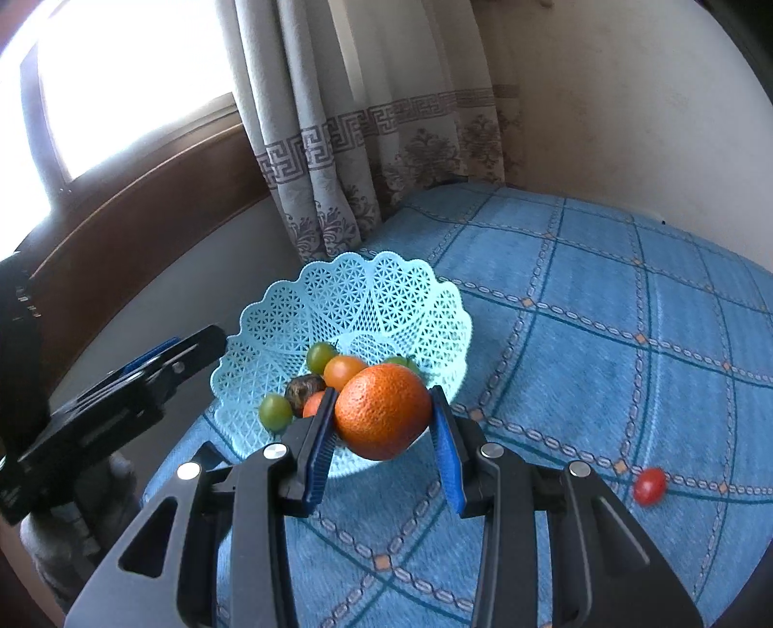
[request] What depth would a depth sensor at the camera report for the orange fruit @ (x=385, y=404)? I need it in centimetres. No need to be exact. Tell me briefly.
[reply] Close to 10cm.
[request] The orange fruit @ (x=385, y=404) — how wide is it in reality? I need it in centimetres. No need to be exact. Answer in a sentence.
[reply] I'd say 4cm.
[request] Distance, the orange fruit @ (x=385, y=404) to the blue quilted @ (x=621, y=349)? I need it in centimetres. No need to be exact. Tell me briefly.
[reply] Around 24cm, point to point.
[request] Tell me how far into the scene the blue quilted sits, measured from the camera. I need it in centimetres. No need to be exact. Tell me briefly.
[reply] Around 21cm.
